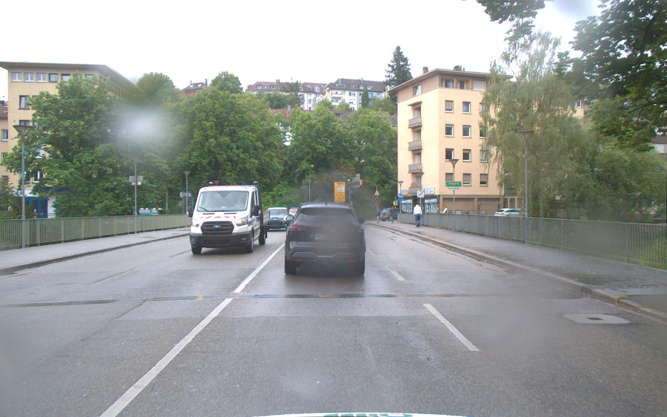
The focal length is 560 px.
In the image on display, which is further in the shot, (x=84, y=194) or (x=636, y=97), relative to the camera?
(x=84, y=194)

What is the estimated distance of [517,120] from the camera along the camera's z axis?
59.5 m

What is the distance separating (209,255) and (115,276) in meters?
4.99

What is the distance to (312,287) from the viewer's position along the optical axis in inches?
427

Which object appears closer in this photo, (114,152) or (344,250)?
(344,250)

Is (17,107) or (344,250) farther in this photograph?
(17,107)

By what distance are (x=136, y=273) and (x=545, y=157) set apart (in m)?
48.5

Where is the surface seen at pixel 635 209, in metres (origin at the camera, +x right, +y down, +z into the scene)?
(31.68, 0.39, 59.82)

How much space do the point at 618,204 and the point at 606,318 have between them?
5984 centimetres

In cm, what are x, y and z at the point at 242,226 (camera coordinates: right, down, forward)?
(-316, 65, 1838)

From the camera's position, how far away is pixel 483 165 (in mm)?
70943

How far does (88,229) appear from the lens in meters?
26.1

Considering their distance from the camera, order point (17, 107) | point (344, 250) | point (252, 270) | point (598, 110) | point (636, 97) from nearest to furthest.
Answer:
point (344, 250), point (252, 270), point (636, 97), point (598, 110), point (17, 107)

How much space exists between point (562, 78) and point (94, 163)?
48073mm

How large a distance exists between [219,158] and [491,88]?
31.2 meters

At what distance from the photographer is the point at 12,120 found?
65.8 m

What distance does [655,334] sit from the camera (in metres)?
7.08

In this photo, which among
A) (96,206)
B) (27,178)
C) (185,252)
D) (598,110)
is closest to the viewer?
(598,110)

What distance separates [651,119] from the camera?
1621 centimetres

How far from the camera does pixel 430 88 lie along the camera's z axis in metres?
70.6

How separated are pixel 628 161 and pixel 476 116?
19.6m

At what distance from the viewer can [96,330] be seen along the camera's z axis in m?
7.18

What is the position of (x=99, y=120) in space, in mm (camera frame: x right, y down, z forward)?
(-24709, -8366, 57815)
